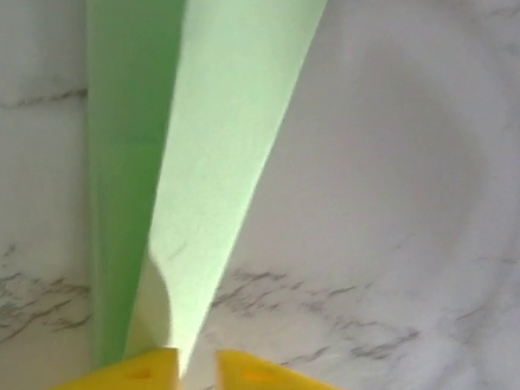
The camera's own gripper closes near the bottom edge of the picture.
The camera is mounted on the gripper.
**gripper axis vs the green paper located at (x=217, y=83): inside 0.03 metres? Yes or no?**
No.

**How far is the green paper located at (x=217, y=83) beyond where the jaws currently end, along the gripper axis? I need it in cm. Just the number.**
2.9

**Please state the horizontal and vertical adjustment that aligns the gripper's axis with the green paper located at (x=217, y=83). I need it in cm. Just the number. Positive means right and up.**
0.3, 5.2

